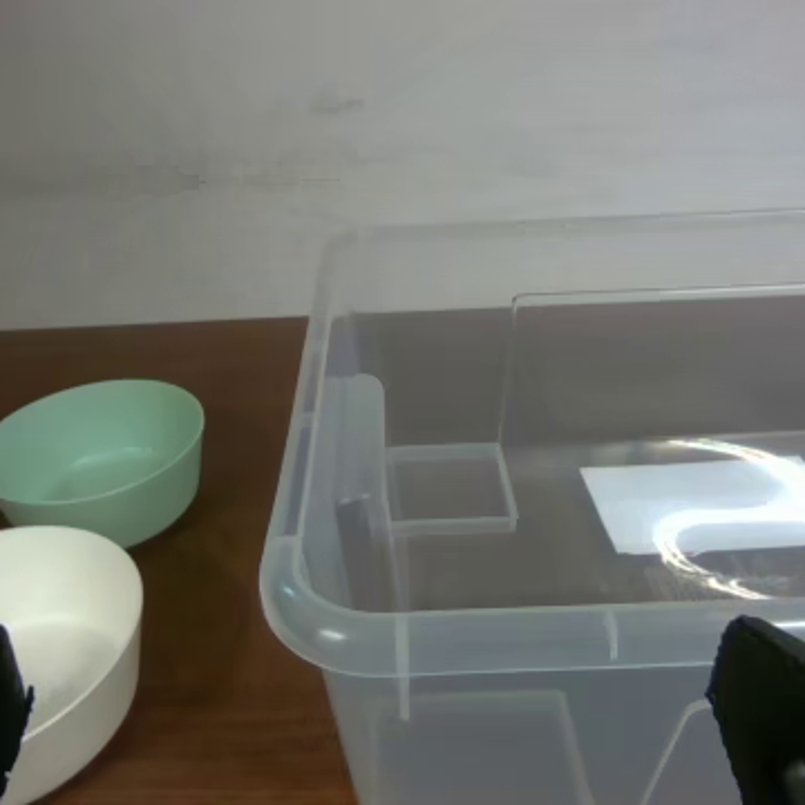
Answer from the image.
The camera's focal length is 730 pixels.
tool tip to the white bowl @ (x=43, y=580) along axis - 17.8 cm
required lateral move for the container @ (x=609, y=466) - Right
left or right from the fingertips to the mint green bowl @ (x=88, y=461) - Left
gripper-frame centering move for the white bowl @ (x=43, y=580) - Left by 14.5 cm, down by 13.5 cm
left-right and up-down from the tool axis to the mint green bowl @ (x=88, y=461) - Left by 17.2 cm, down by 14.8 cm
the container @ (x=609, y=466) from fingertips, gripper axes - Right by 13.2 cm, down by 14.0 cm, forward by 28.3 cm
